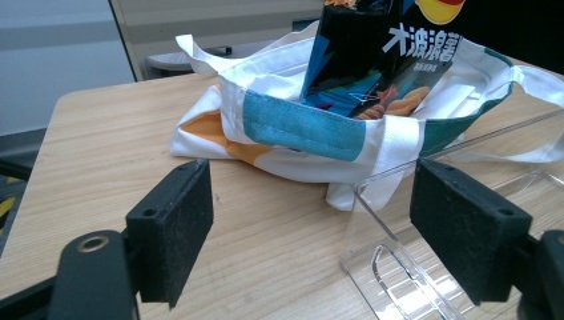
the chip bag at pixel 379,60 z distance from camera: 22 centimetres.
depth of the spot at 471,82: 31 centimetres.
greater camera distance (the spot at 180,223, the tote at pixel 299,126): The tote at pixel 299,126.
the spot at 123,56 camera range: 124 centimetres.
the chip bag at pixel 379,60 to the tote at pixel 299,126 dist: 8 centimetres.
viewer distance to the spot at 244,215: 26 centimetres.
